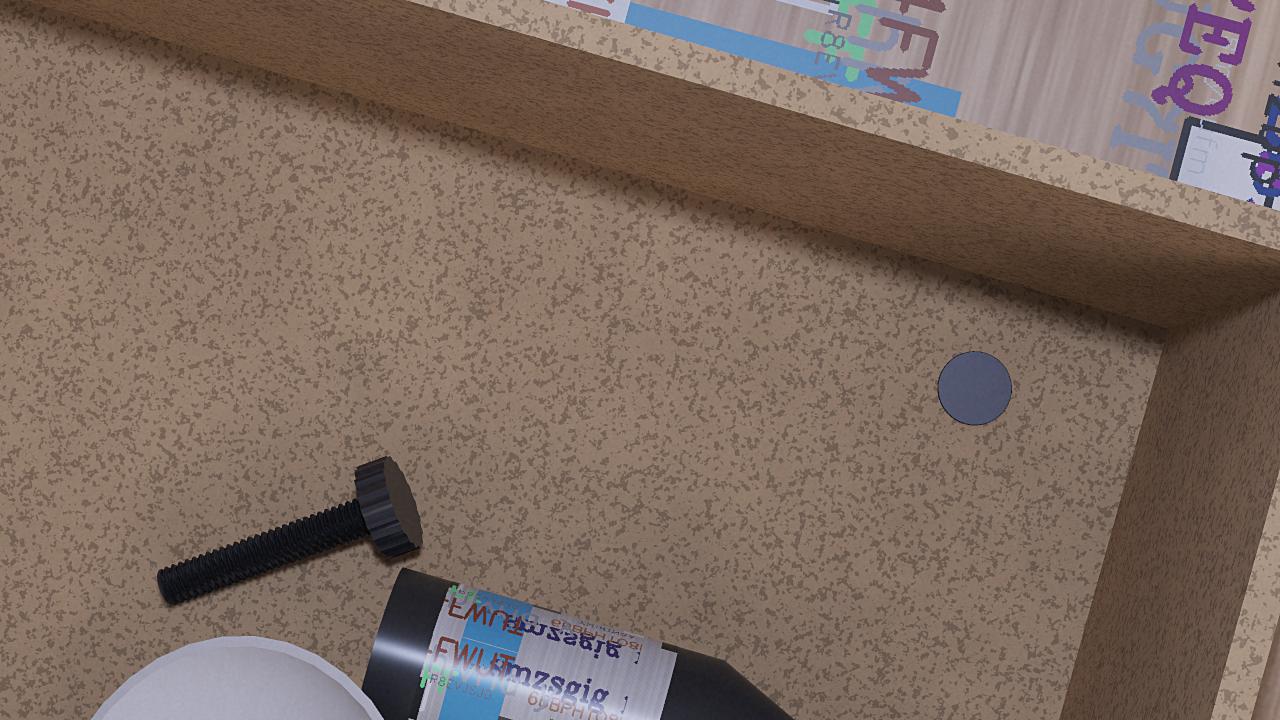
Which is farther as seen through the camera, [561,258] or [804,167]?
[561,258]

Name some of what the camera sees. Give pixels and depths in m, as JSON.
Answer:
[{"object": "bolt", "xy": [307, 536], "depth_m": 0.882}]

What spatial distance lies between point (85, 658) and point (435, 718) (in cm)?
11.9

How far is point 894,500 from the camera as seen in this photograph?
2.953 ft

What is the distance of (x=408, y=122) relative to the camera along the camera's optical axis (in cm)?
90.6

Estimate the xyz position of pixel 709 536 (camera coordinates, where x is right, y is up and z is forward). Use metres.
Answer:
(0.021, -0.053, 0.900)

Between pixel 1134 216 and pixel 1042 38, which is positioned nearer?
pixel 1134 216

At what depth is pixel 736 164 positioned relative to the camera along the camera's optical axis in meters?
0.81

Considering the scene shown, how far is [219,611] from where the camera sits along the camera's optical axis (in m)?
0.90

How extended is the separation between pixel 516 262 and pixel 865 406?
113 millimetres

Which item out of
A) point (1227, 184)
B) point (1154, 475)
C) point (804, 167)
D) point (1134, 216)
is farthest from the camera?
point (1227, 184)

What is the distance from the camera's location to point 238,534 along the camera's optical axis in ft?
2.95

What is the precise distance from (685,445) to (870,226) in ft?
0.30

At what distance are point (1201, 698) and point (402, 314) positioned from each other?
302mm

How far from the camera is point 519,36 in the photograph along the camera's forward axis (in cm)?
69.5

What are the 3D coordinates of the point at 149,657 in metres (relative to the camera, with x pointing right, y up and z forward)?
(-0.146, -0.089, 0.897)

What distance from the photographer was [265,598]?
89.8 centimetres

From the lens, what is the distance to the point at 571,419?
901 millimetres
